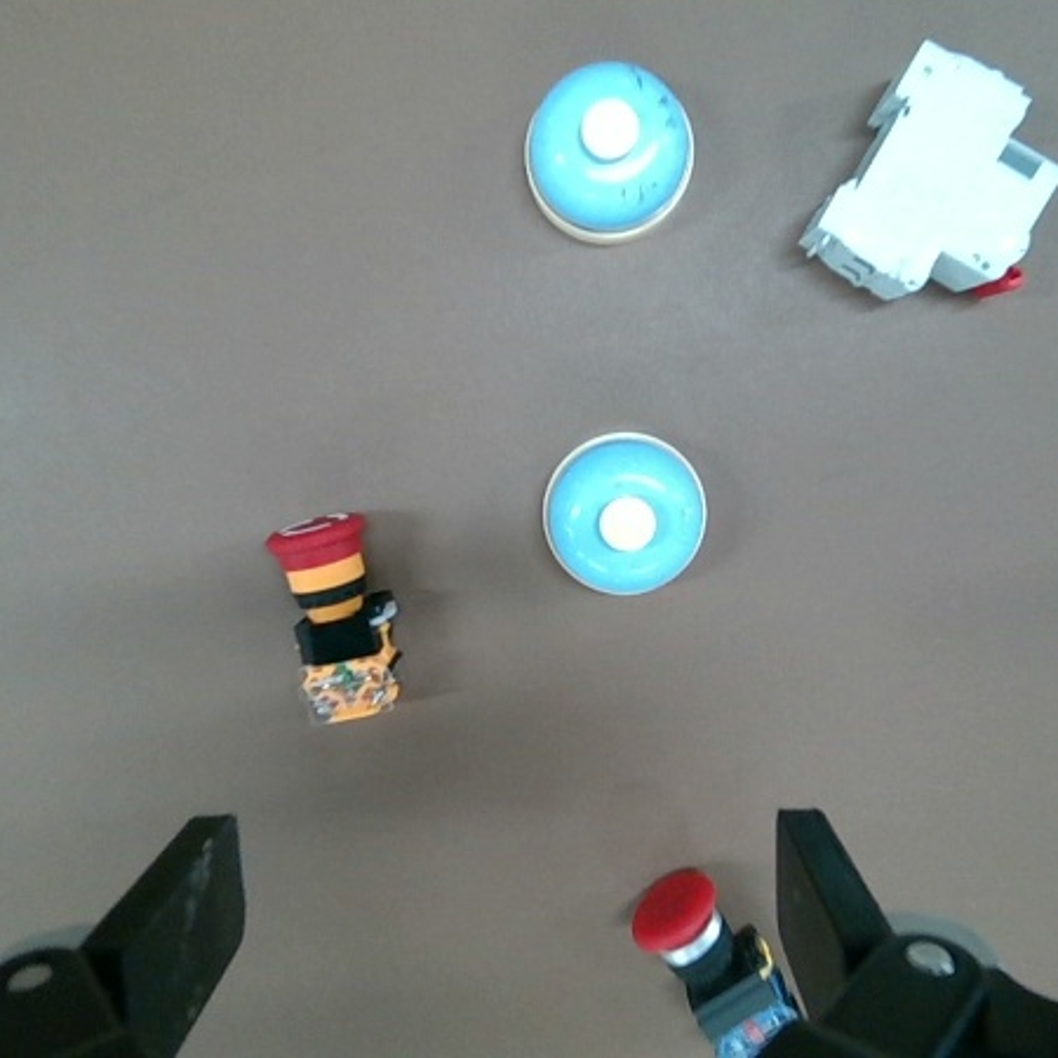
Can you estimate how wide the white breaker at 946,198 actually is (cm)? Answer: Just about 6.4 centimeters.
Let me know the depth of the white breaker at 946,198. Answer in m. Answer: The camera is 0.318 meters from the white breaker at 946,198.
